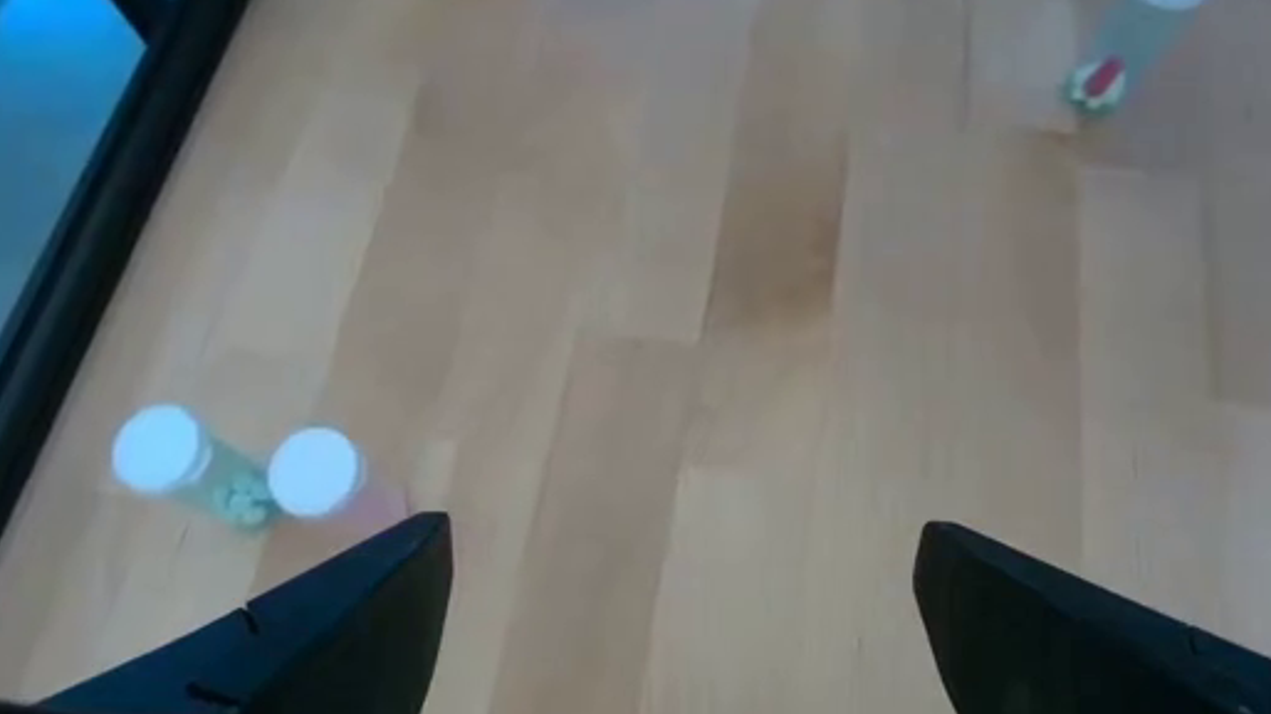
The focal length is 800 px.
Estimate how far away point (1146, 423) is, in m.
0.29
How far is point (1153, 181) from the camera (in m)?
0.33
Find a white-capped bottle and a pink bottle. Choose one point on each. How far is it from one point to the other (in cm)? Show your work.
White-capped bottle: pixel (174, 460), depth ~ 23.6 cm
Pink bottle: pixel (327, 492), depth ~ 23.0 cm
Gap in the image plane ~ 4.9 cm
Depth gap = 23.6 - 23.0 = 0.6 cm
Straight-line distance = sqrt(gap in the image plane**2 + depth gap**2) = sqrt(4.9**2 + 0.6**2) = 4.9 cm
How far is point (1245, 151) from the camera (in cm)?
32.9
